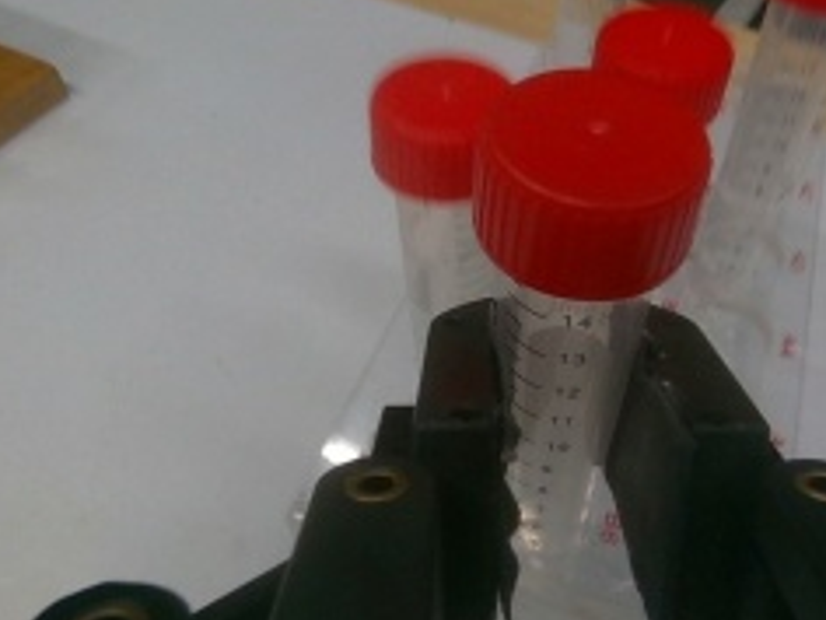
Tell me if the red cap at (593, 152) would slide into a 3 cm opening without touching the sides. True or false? True
